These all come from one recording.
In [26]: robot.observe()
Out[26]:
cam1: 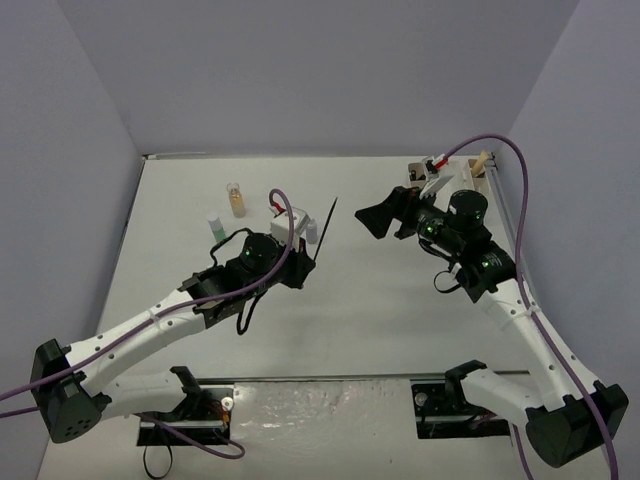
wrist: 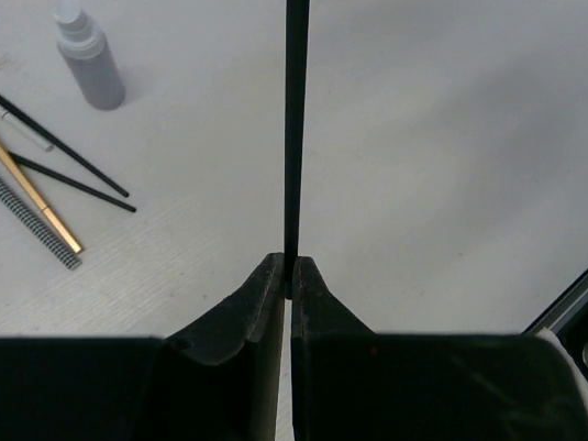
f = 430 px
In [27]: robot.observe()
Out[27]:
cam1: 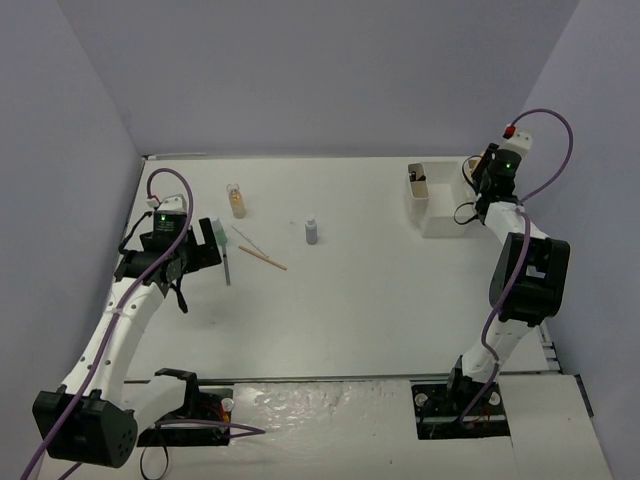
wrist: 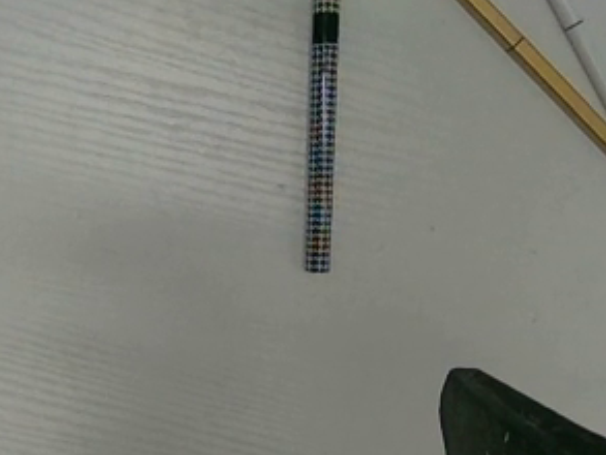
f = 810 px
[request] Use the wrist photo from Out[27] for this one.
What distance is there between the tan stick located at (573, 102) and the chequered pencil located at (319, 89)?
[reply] 0.097 m
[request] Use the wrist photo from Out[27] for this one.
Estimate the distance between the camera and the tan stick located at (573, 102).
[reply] 0.317 m
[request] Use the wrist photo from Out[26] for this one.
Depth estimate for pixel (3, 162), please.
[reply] 0.317 m
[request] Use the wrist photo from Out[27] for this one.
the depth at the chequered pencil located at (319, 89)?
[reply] 0.301 m
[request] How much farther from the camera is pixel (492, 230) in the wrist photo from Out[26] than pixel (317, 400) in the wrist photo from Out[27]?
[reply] 0.099 m
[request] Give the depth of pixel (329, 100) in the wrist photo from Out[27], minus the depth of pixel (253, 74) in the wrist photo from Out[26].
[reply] -0.084 m
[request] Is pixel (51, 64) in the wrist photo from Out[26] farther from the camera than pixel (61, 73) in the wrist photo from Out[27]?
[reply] yep
